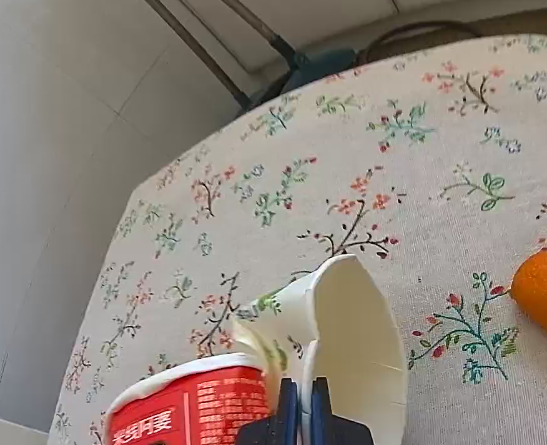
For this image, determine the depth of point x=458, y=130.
19.5cm
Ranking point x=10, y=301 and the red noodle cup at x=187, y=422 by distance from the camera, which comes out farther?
point x=10, y=301
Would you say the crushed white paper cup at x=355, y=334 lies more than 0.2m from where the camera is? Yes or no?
no
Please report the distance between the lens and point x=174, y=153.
69.8cm
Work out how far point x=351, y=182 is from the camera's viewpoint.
21.8cm
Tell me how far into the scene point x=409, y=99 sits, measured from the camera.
22.6cm
